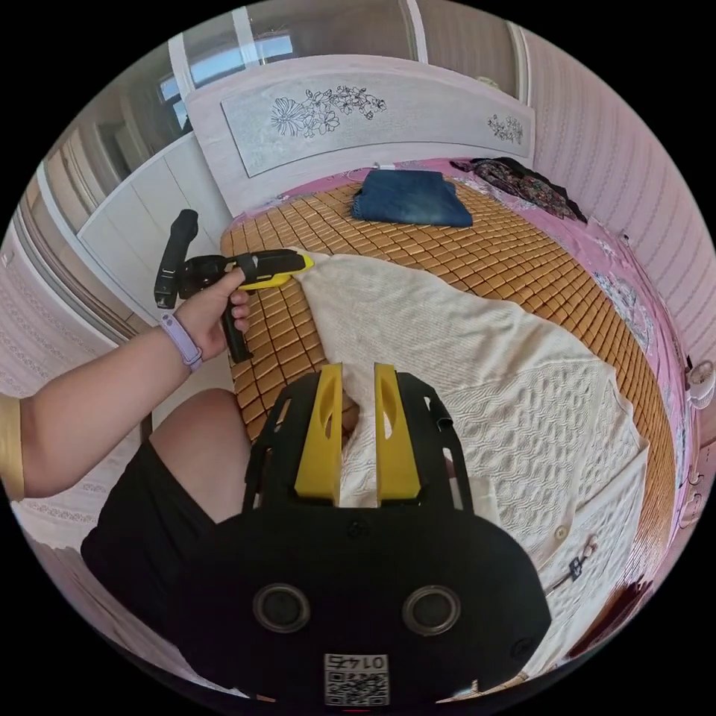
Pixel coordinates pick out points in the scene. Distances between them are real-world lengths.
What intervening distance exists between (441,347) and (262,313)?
0.863 feet

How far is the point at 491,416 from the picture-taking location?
7.68 inches

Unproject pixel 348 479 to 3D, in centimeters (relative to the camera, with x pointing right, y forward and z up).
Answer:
(-1.0, 18.1, -10.7)

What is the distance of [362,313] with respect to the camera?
0.27 m

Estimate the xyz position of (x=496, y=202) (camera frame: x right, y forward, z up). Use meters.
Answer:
(0.409, 0.431, 0.486)

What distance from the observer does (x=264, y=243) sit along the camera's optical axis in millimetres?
395

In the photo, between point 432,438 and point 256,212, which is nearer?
point 432,438

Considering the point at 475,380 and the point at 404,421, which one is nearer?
the point at 404,421

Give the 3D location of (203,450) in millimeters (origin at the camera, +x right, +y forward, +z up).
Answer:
(-173, 184, -95)

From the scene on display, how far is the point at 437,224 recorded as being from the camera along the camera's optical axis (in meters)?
0.36

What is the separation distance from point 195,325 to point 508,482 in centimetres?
36.8

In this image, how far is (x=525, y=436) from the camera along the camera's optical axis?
181mm

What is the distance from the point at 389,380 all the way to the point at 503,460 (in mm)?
179

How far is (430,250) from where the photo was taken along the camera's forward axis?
32.8cm

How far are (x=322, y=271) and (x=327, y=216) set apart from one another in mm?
216

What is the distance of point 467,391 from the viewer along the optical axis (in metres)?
0.21

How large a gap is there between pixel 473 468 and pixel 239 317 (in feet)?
1.02

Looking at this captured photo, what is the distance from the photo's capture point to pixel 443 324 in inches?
9.87

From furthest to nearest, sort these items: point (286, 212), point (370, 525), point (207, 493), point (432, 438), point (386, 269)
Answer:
point (286, 212), point (386, 269), point (207, 493), point (432, 438), point (370, 525)

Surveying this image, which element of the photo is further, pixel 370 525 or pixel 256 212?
pixel 256 212

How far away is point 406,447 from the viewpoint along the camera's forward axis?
0.07 meters

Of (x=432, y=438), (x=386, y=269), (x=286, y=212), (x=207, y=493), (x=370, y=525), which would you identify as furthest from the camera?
(x=286, y=212)

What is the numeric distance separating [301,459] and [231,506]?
7.91 inches
